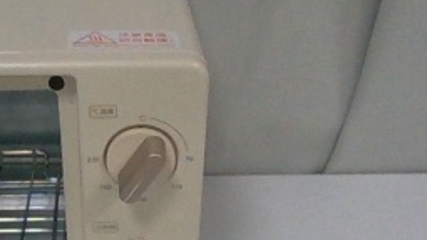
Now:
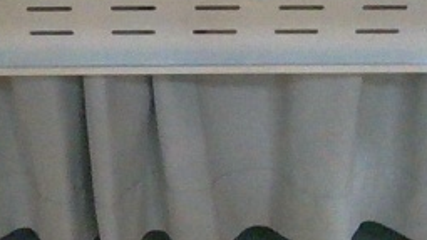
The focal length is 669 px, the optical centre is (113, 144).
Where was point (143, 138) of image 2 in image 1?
hidden
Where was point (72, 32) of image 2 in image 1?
hidden
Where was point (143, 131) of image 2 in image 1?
hidden
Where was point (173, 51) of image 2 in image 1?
hidden
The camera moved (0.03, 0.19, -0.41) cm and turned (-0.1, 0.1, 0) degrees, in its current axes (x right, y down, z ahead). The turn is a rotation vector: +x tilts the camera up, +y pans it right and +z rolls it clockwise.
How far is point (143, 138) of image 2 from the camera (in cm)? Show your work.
Match in image 1: hidden, so can't triangulate
Depth by eye ≈ 82.9 cm
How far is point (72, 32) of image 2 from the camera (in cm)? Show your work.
Match in image 1: hidden, so can't triangulate
Depth by eye ≈ 74.3 cm
